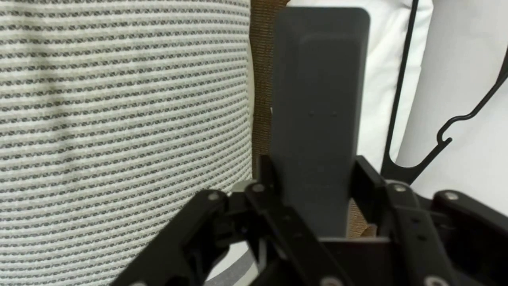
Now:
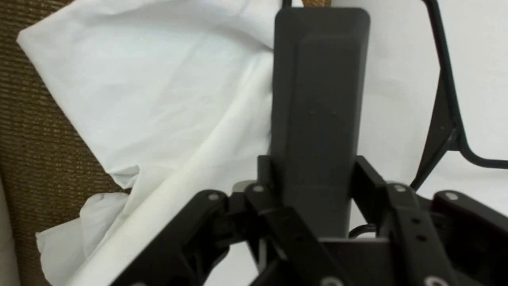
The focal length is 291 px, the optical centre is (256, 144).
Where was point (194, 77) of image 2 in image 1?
hidden
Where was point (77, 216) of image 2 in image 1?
hidden
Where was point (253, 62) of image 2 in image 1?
[395, 14]
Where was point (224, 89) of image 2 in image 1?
[377, 30]
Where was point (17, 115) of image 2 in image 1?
[269, 45]
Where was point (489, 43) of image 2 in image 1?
out of view
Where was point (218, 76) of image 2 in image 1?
[375, 22]
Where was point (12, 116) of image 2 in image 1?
[266, 46]
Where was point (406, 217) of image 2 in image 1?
on the gripper
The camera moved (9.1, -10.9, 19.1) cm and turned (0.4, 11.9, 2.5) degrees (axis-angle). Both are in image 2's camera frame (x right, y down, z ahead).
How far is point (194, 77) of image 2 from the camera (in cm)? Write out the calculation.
In image 1: hidden, so can't triangulate
Estimated depth ≈ 19.6 cm
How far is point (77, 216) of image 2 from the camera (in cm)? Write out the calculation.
In image 1: hidden, so can't triangulate
Estimated depth ≈ 21.8 cm
